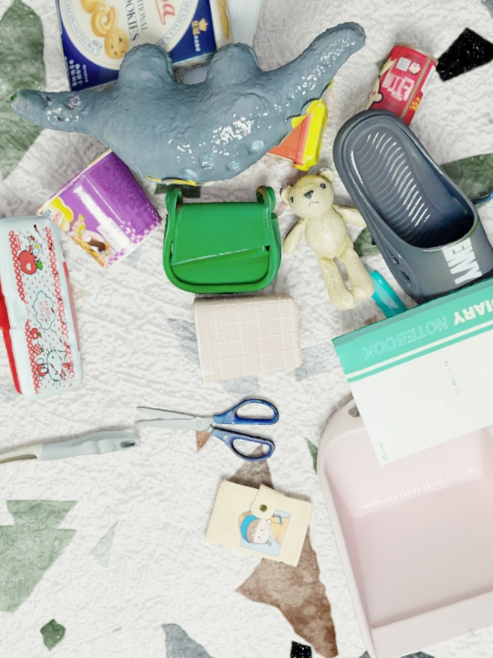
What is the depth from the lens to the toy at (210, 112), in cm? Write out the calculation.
Edges: (10, 99), (345, 63)
True span across the line of sight ≈ 33.2 cm
Span in the image = √((345 - 10)² + (99 - 63)²) = 337 px
Focal length ≈ 840 px
Distance from the camera = focal length · true span / span in the image = 840 · 33.2 / 337 = 82.8 cm
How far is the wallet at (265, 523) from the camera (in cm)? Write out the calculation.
Edges: (212, 508), (306, 535)
True span across the line of sight ≈ 11.6 cm
Span in the image = √((306 - 212)² + (535 - 508)²) = 98 px
Distance from the camera = focal length · true span / span in the image = 840 · 11.6 / 98 = 99.4 cm
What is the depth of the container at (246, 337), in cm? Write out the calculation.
Edges: (195, 337), (299, 337)
True span across the line of sight ≈ 11.6 cm
Span in the image = 299 - 195 = 104 px
Distance from the camera = focal length · true span / span in the image = 840 · 11.6 / 104 = 93.7 cm
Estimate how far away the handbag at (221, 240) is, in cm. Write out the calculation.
Edges: (163, 241), (281, 241)
True span across the line of sight ≈ 13.0 cm
Span in the image = 281 - 163 = 118 px
Distance from the camera = focal length · true span / span in the image = 840 · 13.0 / 118 = 92.5 cm
